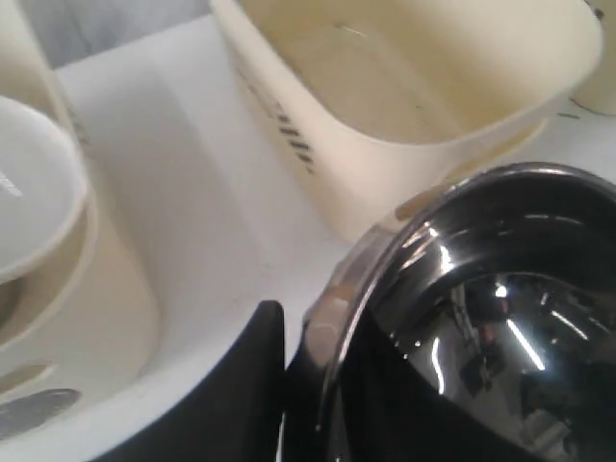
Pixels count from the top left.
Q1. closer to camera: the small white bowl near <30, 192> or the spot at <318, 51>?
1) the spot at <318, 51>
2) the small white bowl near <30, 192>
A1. 2)

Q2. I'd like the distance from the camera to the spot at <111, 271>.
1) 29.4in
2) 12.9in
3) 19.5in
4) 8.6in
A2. 4)

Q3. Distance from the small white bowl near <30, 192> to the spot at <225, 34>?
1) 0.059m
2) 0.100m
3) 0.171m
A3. 3)

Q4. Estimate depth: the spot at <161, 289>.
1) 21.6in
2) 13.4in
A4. 2)

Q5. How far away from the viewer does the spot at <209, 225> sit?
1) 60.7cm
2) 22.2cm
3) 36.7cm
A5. 3)

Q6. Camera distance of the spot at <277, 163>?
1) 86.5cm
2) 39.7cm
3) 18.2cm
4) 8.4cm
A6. 2)

